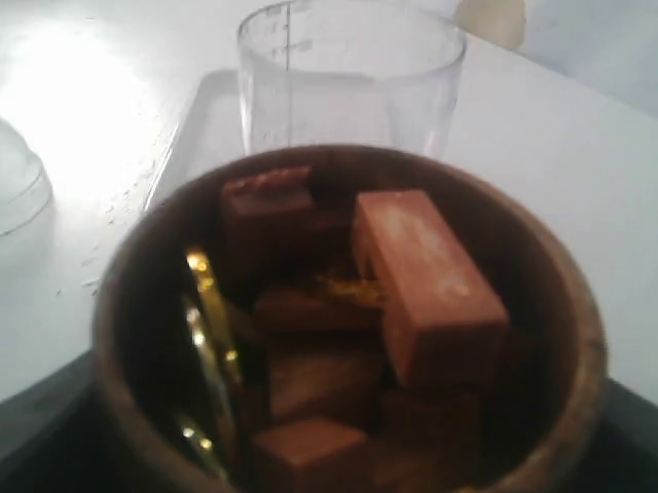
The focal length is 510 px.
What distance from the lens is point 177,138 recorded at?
437 mm

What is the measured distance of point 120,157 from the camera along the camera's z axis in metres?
0.417

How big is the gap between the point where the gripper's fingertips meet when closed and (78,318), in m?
0.221

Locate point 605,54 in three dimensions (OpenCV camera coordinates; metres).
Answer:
(0.284, -0.173, 0.524)

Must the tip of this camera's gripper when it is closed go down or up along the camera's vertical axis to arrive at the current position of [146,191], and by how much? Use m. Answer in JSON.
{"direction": "up", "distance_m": 0.058}

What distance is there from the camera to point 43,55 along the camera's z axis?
1.826 ft

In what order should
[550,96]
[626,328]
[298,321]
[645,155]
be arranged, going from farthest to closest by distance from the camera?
1. [550,96]
2. [645,155]
3. [626,328]
4. [298,321]

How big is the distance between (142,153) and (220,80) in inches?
5.44

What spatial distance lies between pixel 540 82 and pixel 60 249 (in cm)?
48.8

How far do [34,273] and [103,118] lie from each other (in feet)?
0.637

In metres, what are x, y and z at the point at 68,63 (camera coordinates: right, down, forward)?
(-0.276, -0.171, 0.544)

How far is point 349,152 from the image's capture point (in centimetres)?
10.9

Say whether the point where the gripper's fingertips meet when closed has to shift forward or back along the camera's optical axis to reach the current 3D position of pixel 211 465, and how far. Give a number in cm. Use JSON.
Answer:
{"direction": "back", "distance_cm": 6.0}

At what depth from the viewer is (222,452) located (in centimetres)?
6.3

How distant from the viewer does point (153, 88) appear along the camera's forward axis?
50.6 cm

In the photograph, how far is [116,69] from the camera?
536 millimetres

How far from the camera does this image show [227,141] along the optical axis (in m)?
0.434

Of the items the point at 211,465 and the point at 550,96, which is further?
the point at 550,96

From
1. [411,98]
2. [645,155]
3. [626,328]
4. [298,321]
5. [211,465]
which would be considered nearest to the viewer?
[211,465]

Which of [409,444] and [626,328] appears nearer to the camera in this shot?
[409,444]

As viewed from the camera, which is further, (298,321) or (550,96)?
(550,96)

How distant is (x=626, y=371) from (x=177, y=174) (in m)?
0.322

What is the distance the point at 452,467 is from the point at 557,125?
18.72 inches

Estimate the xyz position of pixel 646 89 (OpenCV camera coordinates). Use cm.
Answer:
(31.2, -13.1, 50.2)

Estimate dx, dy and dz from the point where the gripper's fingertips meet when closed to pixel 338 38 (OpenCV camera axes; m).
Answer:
(0.003, -0.116, 0.106)

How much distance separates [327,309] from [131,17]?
0.674 metres

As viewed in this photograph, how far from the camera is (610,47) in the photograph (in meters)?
0.518
